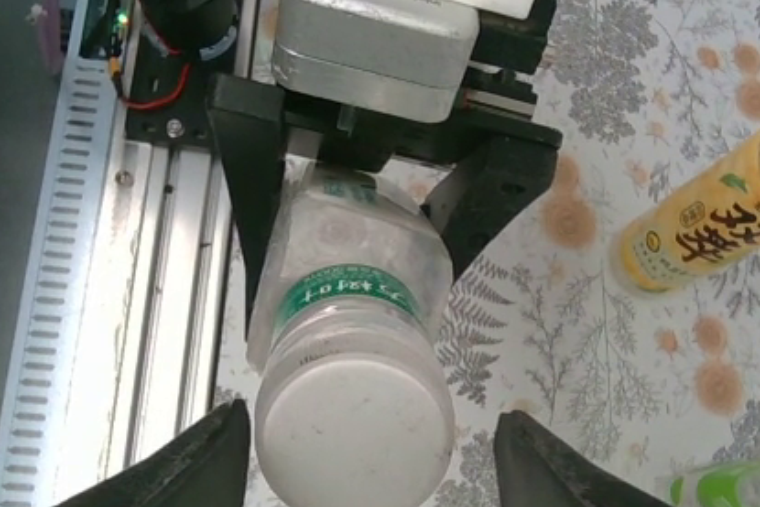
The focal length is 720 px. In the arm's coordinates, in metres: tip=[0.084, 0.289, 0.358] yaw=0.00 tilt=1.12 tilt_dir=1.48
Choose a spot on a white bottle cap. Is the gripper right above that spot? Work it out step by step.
White bottle cap: at (352, 434)
Going straight down, the gripper lands at: (370, 422)
Offset right in the image: about -0.005 m
Offset up in the image: about -0.003 m
Image right, in the arm's axes = (cos(yaw), sin(yaw)) = (cos(0.00), sin(0.00)) = (1.000, 0.000)
Image up, in the arm's axes = (-sin(yaw), cos(yaw)) = (0.000, 1.000)
Move = offset right * image right + offset up * image up = -0.005 * (1.000, 0.000) + (-0.003) * (0.000, 1.000) = (-0.005, -0.003) m
Target = tip + move = (0.084, 0.289) + (-0.005, -0.003) = (0.079, 0.286) m
Length of the move = sqrt((-0.005)^2 + (-0.003)^2) = 0.006 m
Lined up (within 0.02 m)? 0.006 < 0.02, so yes
